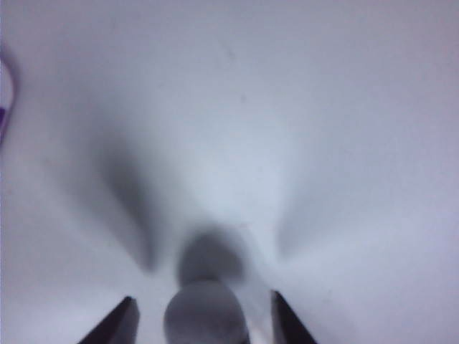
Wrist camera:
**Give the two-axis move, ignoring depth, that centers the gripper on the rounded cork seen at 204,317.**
0 mm right and 4 mm down.

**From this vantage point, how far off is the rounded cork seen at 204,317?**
Around 95 mm.

